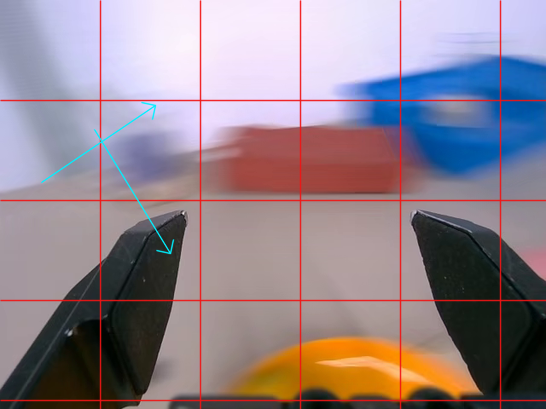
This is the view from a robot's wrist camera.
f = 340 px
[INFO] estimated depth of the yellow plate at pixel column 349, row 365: 0.224m.
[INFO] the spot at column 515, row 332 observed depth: 0.062m.
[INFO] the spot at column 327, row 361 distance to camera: 0.225m.
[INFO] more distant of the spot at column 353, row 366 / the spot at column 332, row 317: The spot at column 332, row 317.
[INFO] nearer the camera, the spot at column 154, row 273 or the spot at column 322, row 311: The spot at column 154, row 273.
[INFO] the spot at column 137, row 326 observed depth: 0.067m.
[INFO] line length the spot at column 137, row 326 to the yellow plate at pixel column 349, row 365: 0.195m.
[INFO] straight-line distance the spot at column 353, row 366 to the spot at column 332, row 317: 0.051m.
